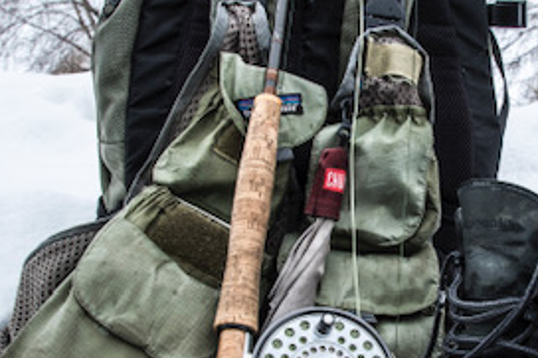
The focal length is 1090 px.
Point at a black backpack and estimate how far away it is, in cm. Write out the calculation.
Pixel: (327, 0)
Edges: (101, 16), (521, 4)
Size in pixels = sqrt((521 - 101)^2 + (16 - 4)^2) = 420 px
Actual size ≈ 34.3 cm
Distance = focal length * actual size / size in pixels = 1090 * 34.3 / 420 = 89.0 cm
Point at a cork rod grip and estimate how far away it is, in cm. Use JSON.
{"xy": [248, 246], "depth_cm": 72.6}
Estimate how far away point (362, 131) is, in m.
0.81
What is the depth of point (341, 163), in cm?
78.4
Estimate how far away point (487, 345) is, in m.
0.68
